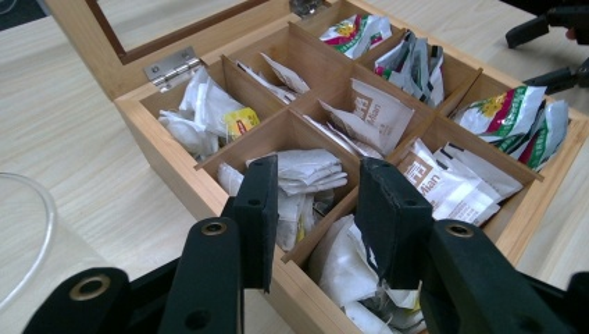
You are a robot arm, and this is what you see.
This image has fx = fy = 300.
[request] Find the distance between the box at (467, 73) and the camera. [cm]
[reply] Roughly 23.5 cm.
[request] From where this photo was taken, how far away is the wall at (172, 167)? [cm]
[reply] 16.8 cm or so.
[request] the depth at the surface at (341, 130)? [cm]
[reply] I'd say 23.8 cm.
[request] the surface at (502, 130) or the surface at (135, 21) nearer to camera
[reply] The surface at (502, 130).
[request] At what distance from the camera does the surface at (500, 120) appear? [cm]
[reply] About 20.5 cm.
